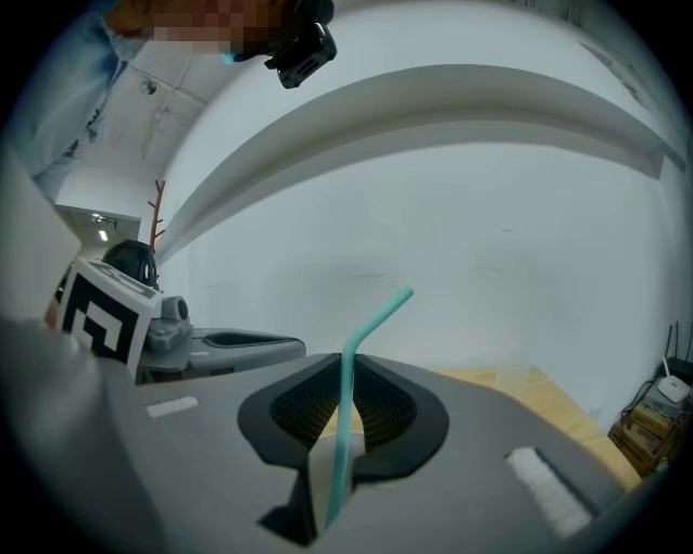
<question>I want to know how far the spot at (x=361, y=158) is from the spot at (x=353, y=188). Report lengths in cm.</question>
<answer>10.7 cm</answer>
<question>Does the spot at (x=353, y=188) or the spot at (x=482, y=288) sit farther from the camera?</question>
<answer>the spot at (x=353, y=188)</answer>
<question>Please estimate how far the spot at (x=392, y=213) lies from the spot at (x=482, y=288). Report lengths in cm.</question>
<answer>28.8 cm</answer>
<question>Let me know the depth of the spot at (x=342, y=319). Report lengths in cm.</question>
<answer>44.8 cm</answer>
